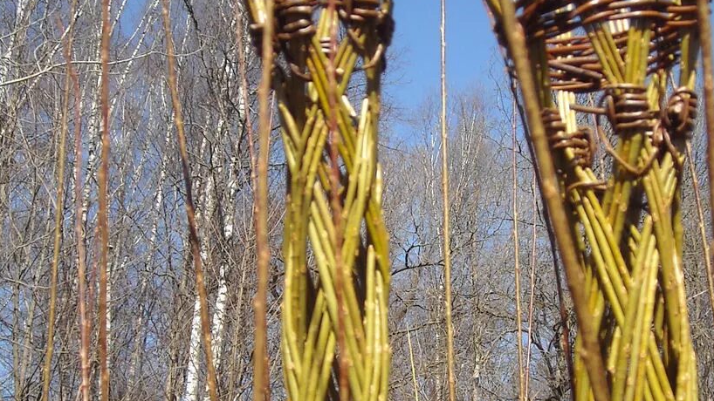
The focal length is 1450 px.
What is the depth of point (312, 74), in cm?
139.1
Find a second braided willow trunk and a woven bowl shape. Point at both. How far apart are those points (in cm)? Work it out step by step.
Second braided willow trunk: pixel (625, 296), depth: about 133.1 cm
Woven bowl shape: pixel (609, 14), depth: about 135.8 cm
Difference across the image: about 26.4 cm
Depth difference = 135.8 - 133.1 = 2.7 cm
Distance = sqrt(difference across the image^2 + depth difference^2) = sqrt(26.4^2 + 2.7^2) = 26.5 cm
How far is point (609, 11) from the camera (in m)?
1.359
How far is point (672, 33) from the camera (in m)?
1.372
